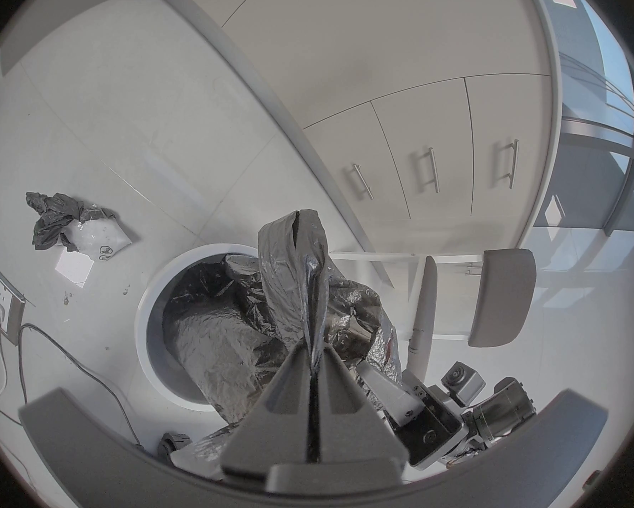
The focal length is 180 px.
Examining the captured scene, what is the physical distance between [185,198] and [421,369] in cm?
60.8

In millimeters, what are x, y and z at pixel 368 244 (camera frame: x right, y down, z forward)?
(288, -55, 1016)

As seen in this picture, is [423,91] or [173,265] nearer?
[173,265]

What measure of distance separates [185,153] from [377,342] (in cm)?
50.8

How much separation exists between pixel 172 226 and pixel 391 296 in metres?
1.38

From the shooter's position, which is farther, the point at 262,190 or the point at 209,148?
the point at 262,190

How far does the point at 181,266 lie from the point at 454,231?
82.0cm

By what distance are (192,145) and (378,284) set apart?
52.88 inches

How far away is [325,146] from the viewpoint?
517mm

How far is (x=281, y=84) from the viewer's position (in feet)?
1.21

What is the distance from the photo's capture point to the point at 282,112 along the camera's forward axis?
1.630 ft

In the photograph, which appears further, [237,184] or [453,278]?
[453,278]

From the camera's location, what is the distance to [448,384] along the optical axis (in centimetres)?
13.0

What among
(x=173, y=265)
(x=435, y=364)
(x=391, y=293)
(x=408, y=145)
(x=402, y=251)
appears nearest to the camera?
(x=173, y=265)

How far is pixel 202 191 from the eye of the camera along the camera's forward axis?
0.38 m

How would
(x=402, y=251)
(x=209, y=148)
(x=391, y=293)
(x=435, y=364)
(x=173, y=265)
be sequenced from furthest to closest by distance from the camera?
(x=391, y=293) > (x=435, y=364) > (x=402, y=251) > (x=209, y=148) > (x=173, y=265)

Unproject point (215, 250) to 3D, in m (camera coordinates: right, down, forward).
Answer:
(-0.116, -0.003, 0.195)

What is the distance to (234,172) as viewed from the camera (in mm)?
445

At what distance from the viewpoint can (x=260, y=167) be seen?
509 mm

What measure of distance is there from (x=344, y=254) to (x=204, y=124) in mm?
675

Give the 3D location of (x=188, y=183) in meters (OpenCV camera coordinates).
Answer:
(-0.297, -0.163, 0.353)

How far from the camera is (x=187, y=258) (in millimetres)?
174

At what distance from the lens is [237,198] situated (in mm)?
462
